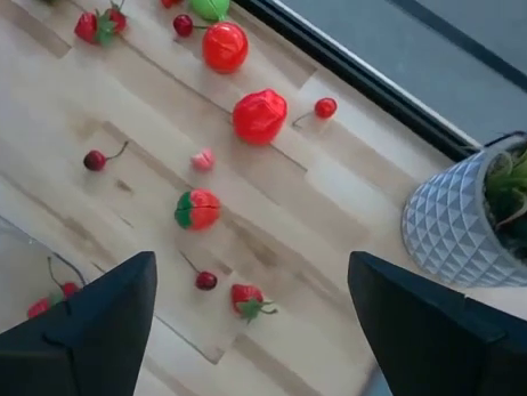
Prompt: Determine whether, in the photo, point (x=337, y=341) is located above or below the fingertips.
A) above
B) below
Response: B

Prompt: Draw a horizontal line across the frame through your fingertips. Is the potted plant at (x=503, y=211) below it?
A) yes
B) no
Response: B

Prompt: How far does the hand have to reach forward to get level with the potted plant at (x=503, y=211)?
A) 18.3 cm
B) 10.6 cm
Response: A

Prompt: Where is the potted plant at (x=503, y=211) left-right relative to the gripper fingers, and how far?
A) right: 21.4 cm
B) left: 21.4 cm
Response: A

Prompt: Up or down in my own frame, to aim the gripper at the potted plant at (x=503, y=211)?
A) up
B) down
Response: B

